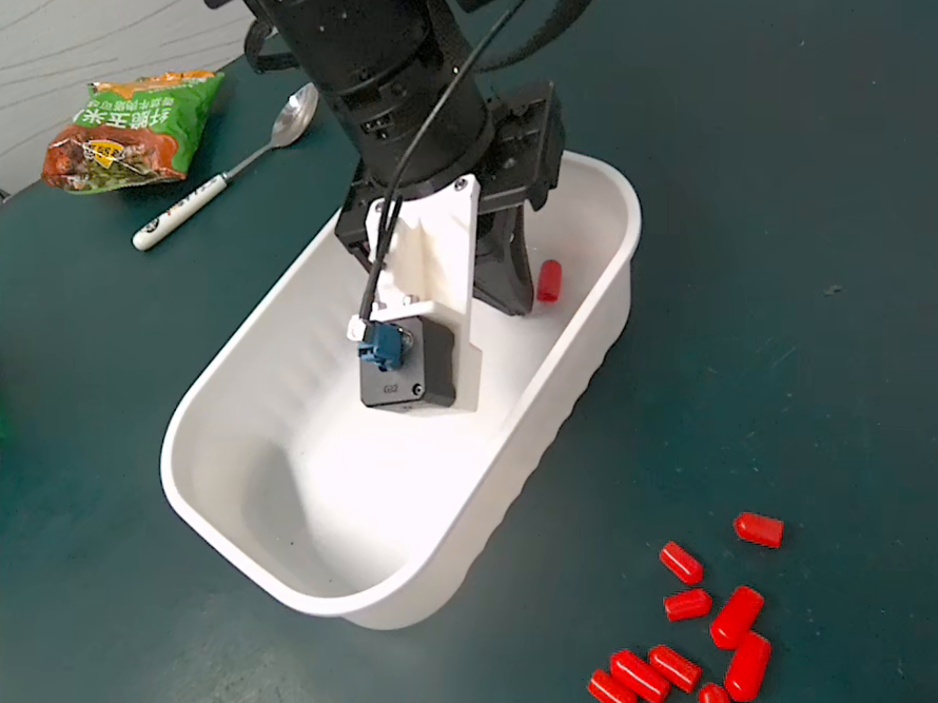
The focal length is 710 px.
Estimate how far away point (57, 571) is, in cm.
42.2
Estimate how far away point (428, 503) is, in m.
0.369
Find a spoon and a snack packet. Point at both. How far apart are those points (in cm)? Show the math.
Spoon: pixel (160, 228), depth ≈ 56.3 cm
Snack packet: pixel (132, 140), depth ≈ 58.2 cm
Gap across the image ≈ 7.8 cm
Depth gap = 58.2 - 56.3 = 1.9 cm
Distance = √(gap across the image² + depth gap²) = √(7.8² + 1.9²) = 8.0 cm
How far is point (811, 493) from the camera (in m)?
0.318
